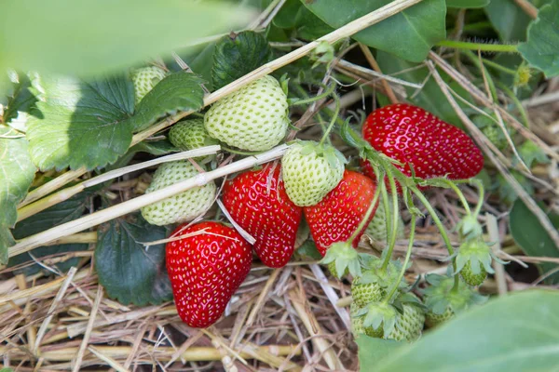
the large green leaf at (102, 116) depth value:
321 mm
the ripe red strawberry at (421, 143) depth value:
335 mm
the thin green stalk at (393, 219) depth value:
299 mm
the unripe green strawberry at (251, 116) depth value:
307 mm
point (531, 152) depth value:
370 mm
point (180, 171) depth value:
331 mm
